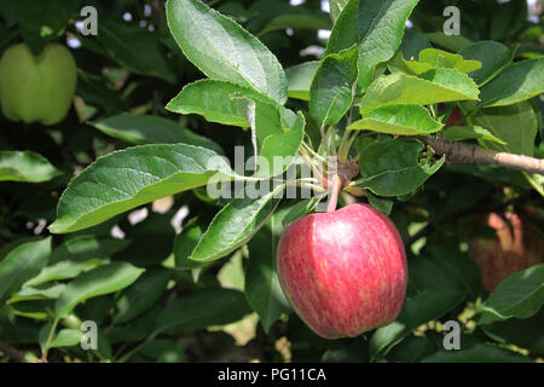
(1) For a two-finger grasp, how wide is the red apple at column 343, row 270?
Solution: Around 7.3 cm
(2) Any idea how wide the apple stem is?
Solution: Around 0.4 cm
